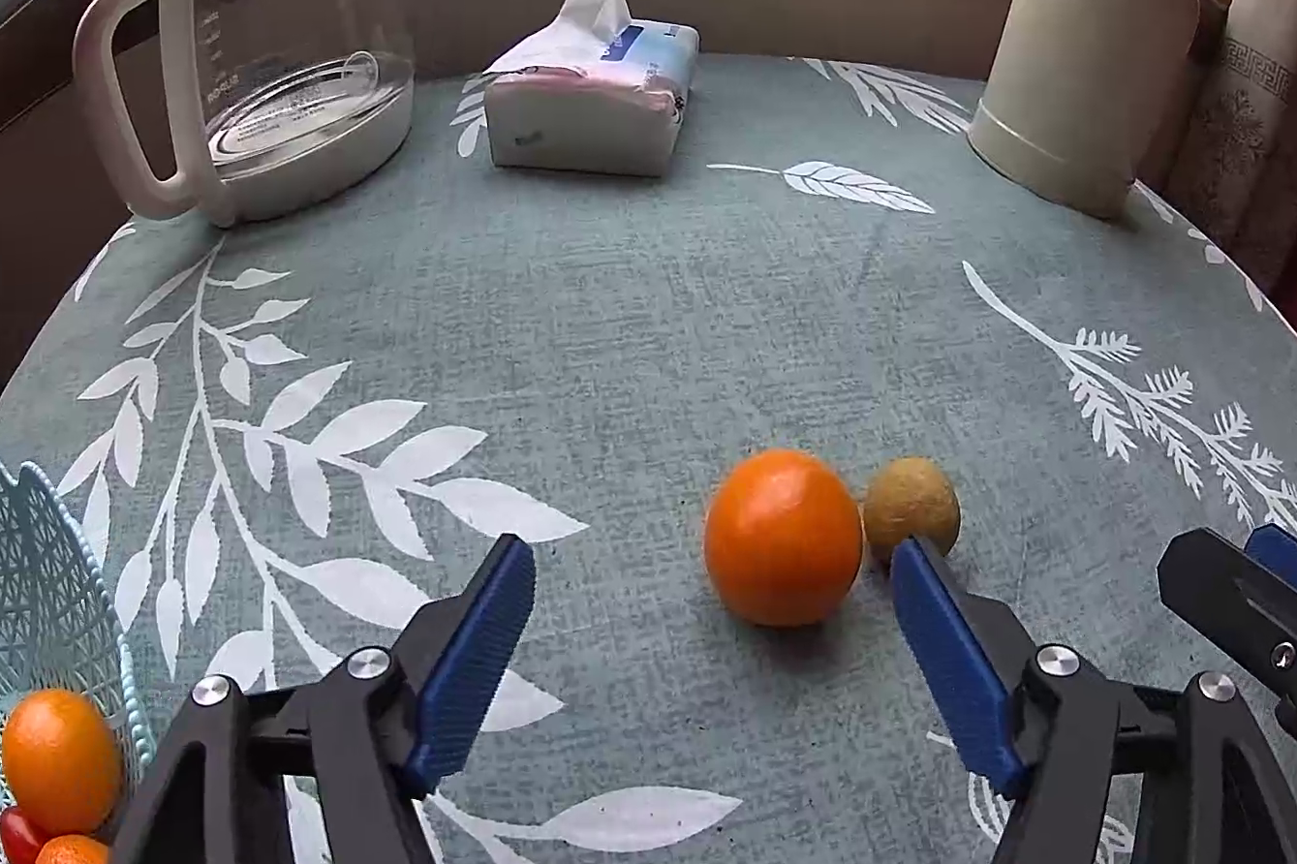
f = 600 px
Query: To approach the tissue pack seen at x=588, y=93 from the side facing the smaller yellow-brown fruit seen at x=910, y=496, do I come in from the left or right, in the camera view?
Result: right
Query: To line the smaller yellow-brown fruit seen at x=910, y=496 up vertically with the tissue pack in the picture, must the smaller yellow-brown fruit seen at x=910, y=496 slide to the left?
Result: yes
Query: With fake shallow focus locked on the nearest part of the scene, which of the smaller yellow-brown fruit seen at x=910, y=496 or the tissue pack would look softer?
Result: the tissue pack
